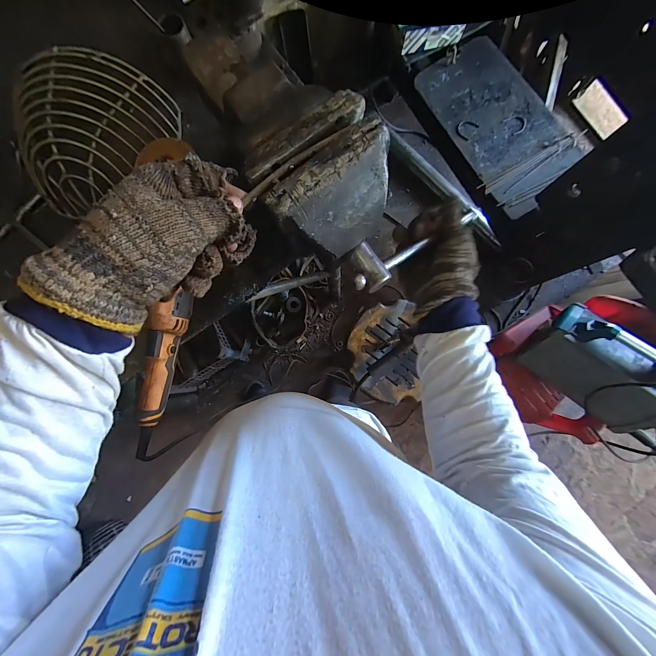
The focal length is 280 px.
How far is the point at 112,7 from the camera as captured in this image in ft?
1.556

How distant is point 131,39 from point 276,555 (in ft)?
2.532

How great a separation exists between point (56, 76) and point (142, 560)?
60.9cm

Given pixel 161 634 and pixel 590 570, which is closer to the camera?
pixel 161 634

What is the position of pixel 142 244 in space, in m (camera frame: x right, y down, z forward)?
(-0.124, -0.056, 0.190)

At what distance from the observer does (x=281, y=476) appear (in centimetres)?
25.0

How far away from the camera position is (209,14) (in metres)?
0.456

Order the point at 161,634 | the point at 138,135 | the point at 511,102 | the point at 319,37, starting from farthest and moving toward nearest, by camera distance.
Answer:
the point at 319,37
the point at 511,102
the point at 138,135
the point at 161,634

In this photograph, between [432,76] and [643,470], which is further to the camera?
[643,470]

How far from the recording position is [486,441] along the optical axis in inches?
12.45

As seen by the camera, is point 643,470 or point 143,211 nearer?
point 143,211

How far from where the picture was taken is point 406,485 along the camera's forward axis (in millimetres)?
230

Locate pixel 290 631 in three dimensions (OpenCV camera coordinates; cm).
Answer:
(-2.0, 16.0, 15.0)

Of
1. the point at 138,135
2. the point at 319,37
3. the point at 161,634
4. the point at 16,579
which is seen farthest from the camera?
the point at 319,37

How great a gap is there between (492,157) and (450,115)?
0.713ft

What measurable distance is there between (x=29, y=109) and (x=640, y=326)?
1.434m

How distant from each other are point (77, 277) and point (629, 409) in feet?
4.228

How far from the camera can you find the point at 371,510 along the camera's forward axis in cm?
20.9

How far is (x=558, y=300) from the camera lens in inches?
50.40

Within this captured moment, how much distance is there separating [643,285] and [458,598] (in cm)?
74.5

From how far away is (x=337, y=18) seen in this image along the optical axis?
114.6 cm

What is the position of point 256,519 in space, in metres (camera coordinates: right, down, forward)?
(-0.053, 0.141, 0.209)

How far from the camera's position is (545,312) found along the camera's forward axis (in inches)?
40.32
